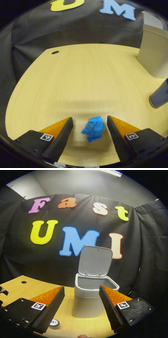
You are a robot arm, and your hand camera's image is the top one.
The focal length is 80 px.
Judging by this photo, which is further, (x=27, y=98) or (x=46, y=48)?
(x=46, y=48)

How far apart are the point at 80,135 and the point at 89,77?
0.216 metres

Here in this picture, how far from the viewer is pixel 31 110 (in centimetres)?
19.0

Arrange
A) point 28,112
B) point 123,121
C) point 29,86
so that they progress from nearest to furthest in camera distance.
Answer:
point 123,121, point 28,112, point 29,86

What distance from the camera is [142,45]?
0.254m

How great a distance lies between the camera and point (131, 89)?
216 millimetres

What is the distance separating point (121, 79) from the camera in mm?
251

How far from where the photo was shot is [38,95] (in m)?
0.231

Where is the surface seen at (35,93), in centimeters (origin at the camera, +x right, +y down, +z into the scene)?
(-18.4, 4.0, 23.8)

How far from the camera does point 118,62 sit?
13.14 inches

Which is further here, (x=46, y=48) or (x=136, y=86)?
(x=46, y=48)

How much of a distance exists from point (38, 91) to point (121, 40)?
2.319 feet

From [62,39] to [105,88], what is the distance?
57.1cm

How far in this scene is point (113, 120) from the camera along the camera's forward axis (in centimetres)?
11.3

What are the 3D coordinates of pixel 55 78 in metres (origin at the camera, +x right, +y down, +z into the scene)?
(-0.112, -0.025, 0.280)

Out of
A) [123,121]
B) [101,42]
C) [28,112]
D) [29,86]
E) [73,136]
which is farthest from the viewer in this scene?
[101,42]

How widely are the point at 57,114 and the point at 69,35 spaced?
613 mm

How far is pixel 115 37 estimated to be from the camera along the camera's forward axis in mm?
468

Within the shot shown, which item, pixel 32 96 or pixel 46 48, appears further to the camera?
pixel 46 48

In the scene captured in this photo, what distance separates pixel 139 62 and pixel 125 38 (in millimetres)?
334

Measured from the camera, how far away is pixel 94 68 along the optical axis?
0.998ft

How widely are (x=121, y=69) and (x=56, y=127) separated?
1.077 feet

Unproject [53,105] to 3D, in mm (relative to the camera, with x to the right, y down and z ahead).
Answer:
(-92, 73, 201)
